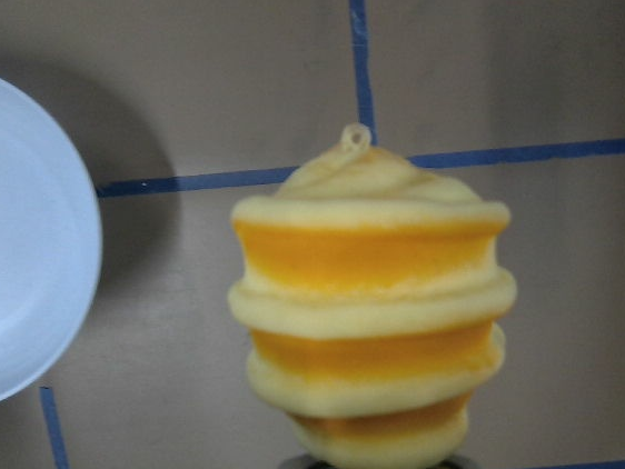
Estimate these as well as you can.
Work out how much farther the surface at (55,267) lies from the camera than the surface at (474,252) does. [cm] Tell me briefly. Answer: Something like 23.5 cm.
The surface at (490,429): more than 60 cm from the lens or not? Return a boolean. Answer: false
How far from the camera would you say the surface at (484,457) is in cm? Tell me briefly. Answer: Maybe 38.3 cm.
Find the distance between the surface at (621,256) and the camera. [cm] Tell me briefly. Answer: Estimated at 35.2 cm.
depth of the surface at (215,249)
[cm] Tell me briefly. Answer: Close to 35.7 cm.
Would you say the surface at (499,156) sits under 60 cm away from the camera? Return a boolean. Answer: true
What is the true 3D distance from the surface at (484,457) to the surface at (490,429) in cm? Tell me briefly. Answer: 2.4 cm or so.
